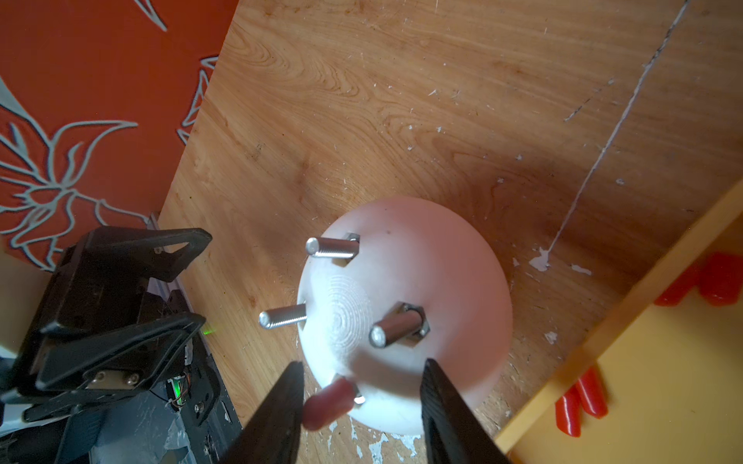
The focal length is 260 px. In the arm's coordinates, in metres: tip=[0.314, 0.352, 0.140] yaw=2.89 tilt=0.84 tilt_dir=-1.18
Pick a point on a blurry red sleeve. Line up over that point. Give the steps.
Blurry red sleeve: at (326, 403)
Going straight down, the gripper lands at: (374, 369)
Error right in the image ≈ -0.012 m
Error up in the image ≈ -0.009 m
Image right, in the arm's axes = (cos(yaw), sin(yaw)) = (cos(2.89), sin(2.89)) = (-0.969, 0.249)
Image up, in the arm's axes = (-sin(yaw), cos(yaw)) = (-0.249, -0.969)
Move = error right * image right + error up * image up = -0.012 * (-0.969, 0.249) + (-0.009) * (-0.249, -0.969) = (0.014, 0.006) m
Goal = tip + move = (0.314, 0.352) + (0.014, 0.006) = (0.328, 0.358) m
Distance to move = sqrt(0.014^2 + 0.006^2) = 0.015 m
Lined up before moving (within 0.02 m)? 0.015 < 0.02, so yes
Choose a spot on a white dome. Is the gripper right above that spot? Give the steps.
White dome: at (442, 281)
Going straight down, the gripper lands at: (374, 369)
Error right in the image ≈ 0.023 m
Error up in the image ≈ 0.032 m
Image right, in the arm's axes = (cos(yaw), sin(yaw)) = (cos(2.89), sin(2.89)) = (-0.969, 0.249)
Image up, in the arm's axes = (-sin(yaw), cos(yaw)) = (-0.249, -0.969)
Move = error right * image right + error up * image up = 0.023 * (-0.969, 0.249) + 0.032 * (-0.249, -0.969) = (-0.030, -0.025) m
Goal = tip + move = (0.314, 0.352) + (-0.030, -0.025) = (0.284, 0.327) m
Distance to move = sqrt((-0.030)^2 + (-0.025)^2) = 0.039 m
Lined up (within 0.02 m)? 0.039 >= 0.02, so no
